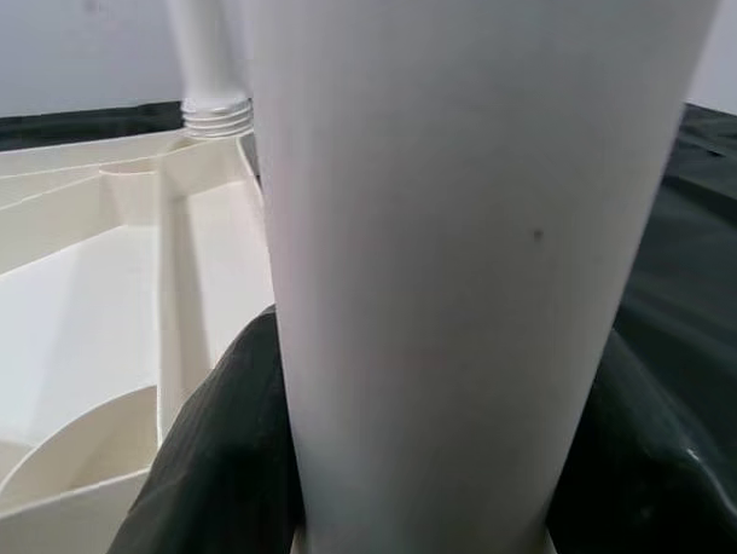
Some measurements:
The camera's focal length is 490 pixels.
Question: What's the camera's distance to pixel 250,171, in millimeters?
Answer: It's roughly 336 mm from the lens.

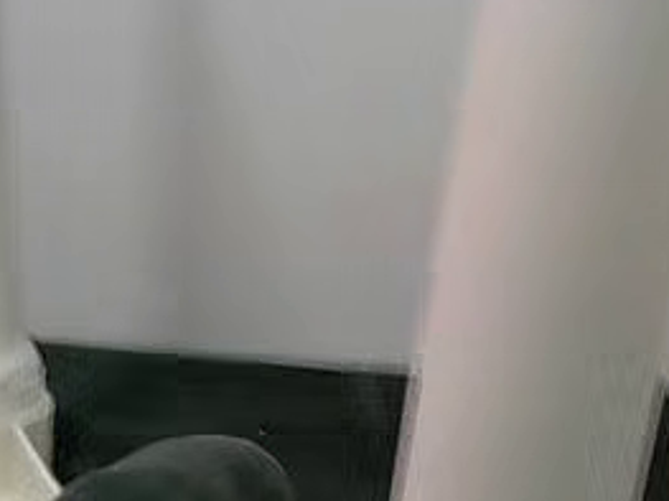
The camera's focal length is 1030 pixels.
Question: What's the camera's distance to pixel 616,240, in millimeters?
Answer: It's roughly 135 mm from the lens.

